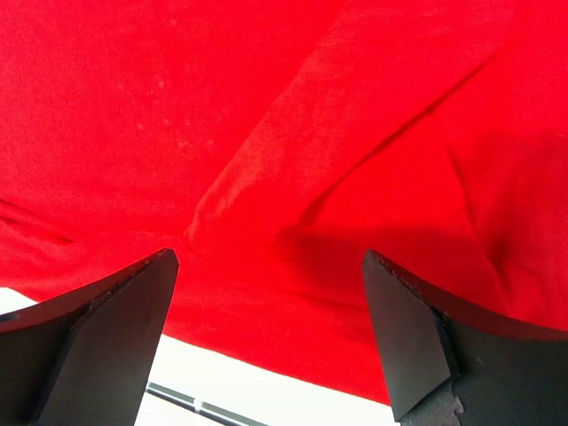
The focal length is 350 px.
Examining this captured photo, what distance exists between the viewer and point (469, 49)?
0.478 ft

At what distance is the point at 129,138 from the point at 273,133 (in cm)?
11.9

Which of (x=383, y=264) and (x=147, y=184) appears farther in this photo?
(x=147, y=184)

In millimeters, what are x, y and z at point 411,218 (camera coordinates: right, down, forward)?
(66, 0, 181)

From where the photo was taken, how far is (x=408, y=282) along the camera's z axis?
0.340 ft

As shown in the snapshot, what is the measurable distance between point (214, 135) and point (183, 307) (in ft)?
0.469

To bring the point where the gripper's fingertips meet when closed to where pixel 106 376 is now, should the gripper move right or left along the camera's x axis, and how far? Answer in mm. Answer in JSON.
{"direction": "left", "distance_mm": 41}

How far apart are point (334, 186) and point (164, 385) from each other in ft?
0.896

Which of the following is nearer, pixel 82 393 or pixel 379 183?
pixel 82 393

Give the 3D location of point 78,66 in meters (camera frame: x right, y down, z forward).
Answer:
(-0.147, -0.109, 0.246)

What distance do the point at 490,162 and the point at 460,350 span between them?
118 millimetres

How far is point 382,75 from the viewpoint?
6.44 inches

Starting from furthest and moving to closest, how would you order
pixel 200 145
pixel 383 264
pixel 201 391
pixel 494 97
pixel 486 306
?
pixel 201 391 → pixel 200 145 → pixel 486 306 → pixel 494 97 → pixel 383 264

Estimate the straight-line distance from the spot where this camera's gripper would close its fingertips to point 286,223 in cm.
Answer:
6.6

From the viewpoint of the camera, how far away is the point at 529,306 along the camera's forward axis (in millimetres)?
170

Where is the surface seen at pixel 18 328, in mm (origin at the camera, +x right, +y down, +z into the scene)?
(-49, 20, 63)

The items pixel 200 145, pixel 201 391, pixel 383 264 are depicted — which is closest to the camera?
pixel 383 264

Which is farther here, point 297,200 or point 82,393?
point 297,200

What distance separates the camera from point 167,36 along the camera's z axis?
0.684ft

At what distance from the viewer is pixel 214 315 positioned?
0.267 m

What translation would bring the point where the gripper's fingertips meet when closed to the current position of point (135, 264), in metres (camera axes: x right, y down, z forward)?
(-0.045, -0.001, -0.031)

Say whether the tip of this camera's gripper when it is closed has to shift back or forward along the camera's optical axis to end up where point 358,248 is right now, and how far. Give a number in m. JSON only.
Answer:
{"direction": "forward", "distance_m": 0.050}

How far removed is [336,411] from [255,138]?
0.202 metres

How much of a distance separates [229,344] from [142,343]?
0.167 meters

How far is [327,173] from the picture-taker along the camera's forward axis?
0.190 m

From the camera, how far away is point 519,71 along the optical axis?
0.141 meters

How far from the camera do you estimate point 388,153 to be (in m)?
0.175
